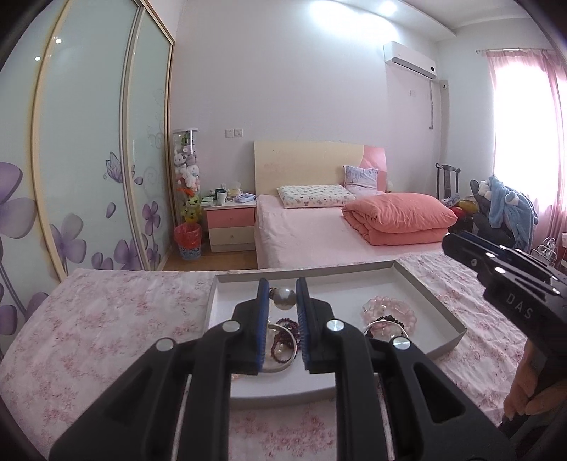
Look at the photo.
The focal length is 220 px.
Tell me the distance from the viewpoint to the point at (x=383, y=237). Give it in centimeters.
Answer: 117.1cm
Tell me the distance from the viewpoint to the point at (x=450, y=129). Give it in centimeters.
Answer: 212.1cm
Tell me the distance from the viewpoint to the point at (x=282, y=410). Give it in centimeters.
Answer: 16.0cm
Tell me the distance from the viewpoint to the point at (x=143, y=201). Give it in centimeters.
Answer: 139.7cm
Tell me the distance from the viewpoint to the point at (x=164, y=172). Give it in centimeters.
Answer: 184.1cm
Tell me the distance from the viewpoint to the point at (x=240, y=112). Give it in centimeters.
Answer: 189.7cm
